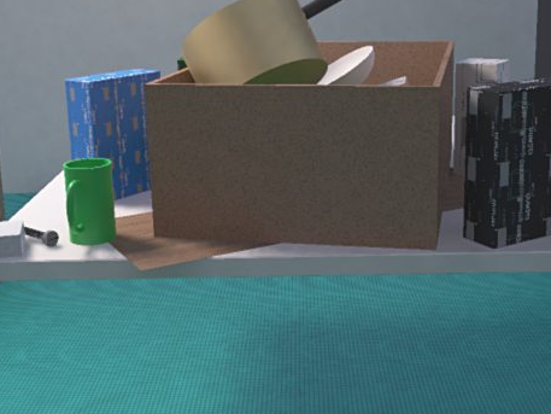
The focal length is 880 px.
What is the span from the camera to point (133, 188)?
149.3 cm

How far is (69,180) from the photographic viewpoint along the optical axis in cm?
122.1

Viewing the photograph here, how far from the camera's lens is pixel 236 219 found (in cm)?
123.2

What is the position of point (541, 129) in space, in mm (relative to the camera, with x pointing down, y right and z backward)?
(-103, 356, -1173)

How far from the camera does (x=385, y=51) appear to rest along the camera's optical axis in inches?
67.19

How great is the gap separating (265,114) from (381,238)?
22.9 cm

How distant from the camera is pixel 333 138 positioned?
3.836 ft

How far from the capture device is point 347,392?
2259 millimetres

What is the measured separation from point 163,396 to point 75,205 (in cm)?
114.8

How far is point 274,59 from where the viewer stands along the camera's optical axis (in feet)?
4.11

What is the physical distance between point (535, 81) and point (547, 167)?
0.12 metres

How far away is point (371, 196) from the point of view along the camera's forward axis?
3.869 ft

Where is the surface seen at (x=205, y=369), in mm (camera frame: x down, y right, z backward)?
(440, -189, -2405)

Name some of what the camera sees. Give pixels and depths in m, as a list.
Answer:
- box (112, 124): 1.436 m
- pot (264, 39): 1.260 m
